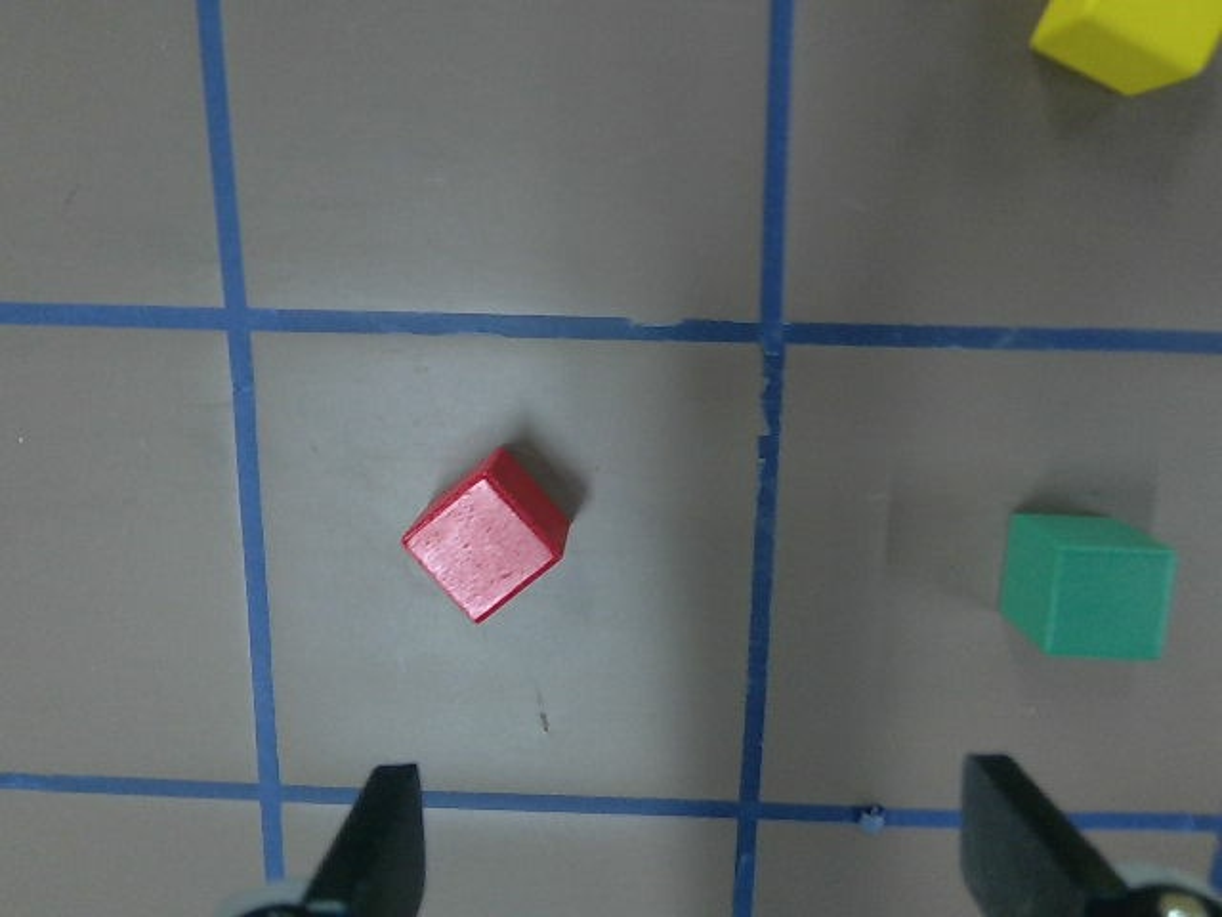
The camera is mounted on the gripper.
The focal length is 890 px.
how wide would u say the red block is
6.3 cm

